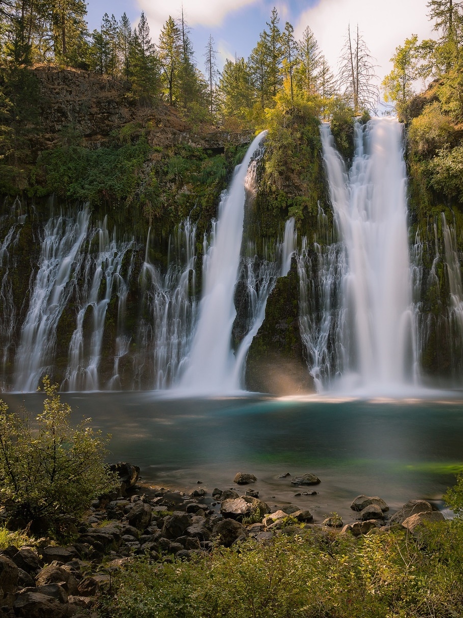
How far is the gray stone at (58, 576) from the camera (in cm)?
455.9
